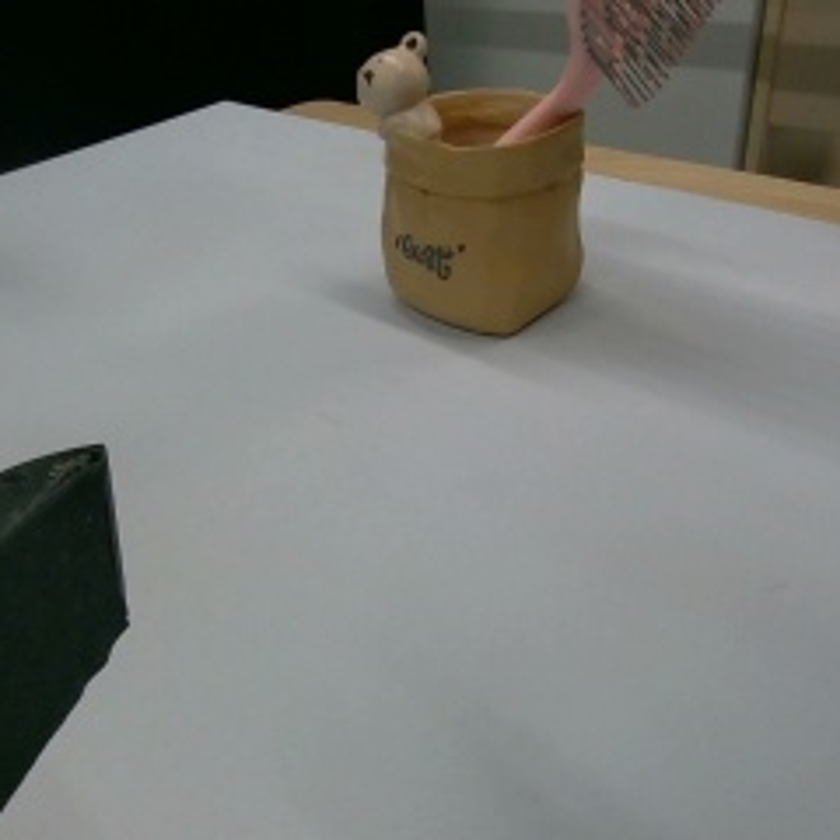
(1) in this photo, which way does the brush located at x=631, y=36 have to slide to end up at the tan pot located at x=481, y=246: right or left?
[A] right
[B] left
Solution: B
(2) Is the tan pot located at x=481, y=246 less than 4 in wide from edge to edge?
[A] No
[B] Yes
Solution: B
(3) Considering only the vertical axis of the image, is the tan pot located at x=481, y=246 down or up from the brush located at x=631, y=36?
[A] down
[B] up
Solution: A
